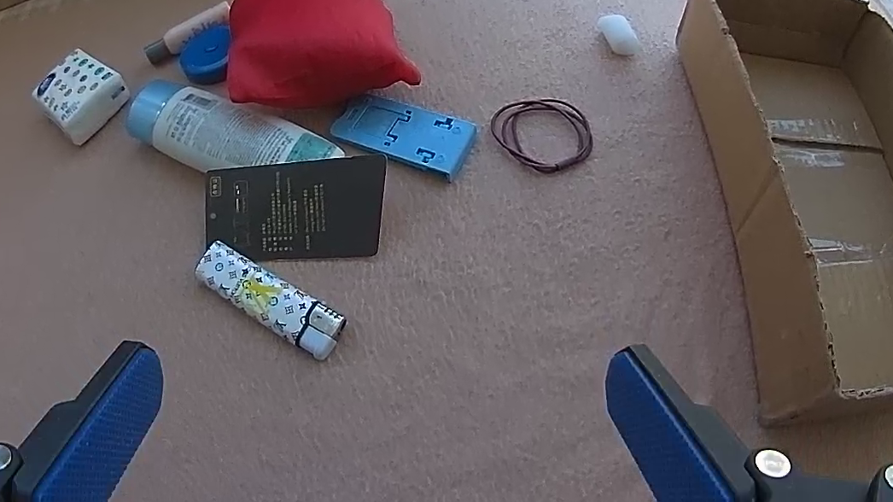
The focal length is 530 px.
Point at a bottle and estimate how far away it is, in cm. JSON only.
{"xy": [197, 128], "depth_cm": 27.8}
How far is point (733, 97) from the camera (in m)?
0.220
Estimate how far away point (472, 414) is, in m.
0.206
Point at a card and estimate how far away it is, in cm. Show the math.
Pixel: (301, 208)
Edge pixels: (294, 162), (298, 257)
Size in the image = √((298 - 294)² + (257 - 162)²) = 95 px
Real size ≈ 4.7 cm
Depth = focal length · real size / size in the image = 530 · 4.7 / 95 = 26.2 cm
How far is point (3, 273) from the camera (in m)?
0.274
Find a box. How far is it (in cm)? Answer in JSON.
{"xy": [804, 47], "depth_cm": 27.4}
